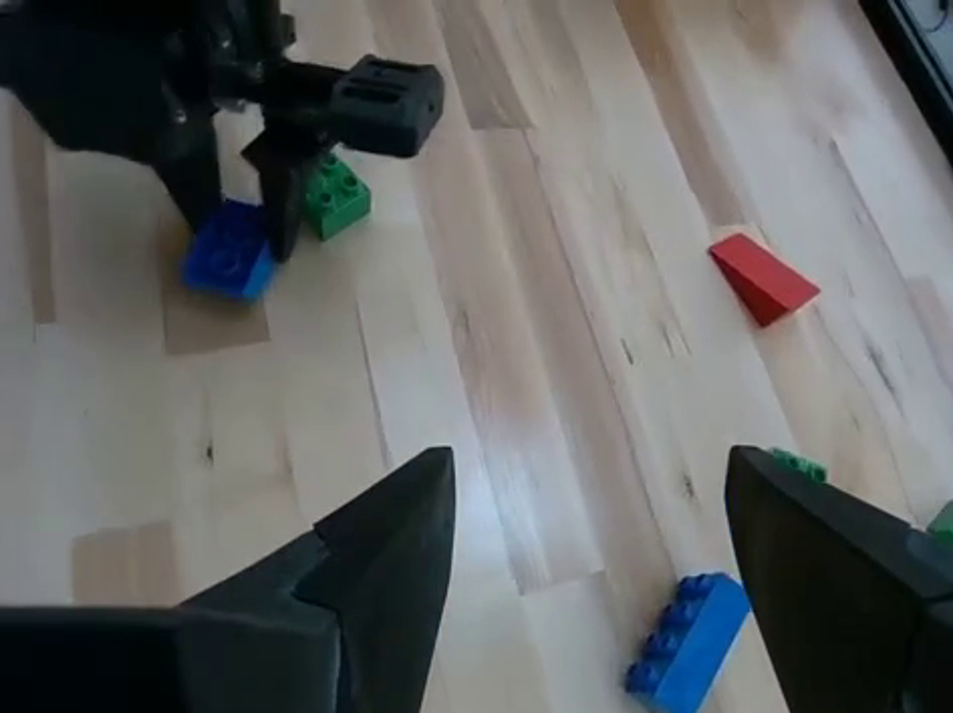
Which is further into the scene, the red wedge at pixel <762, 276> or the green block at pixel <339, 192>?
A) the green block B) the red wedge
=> B
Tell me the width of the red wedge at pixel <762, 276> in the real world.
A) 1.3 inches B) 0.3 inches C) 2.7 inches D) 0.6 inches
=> A
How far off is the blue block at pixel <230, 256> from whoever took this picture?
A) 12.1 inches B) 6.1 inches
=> A
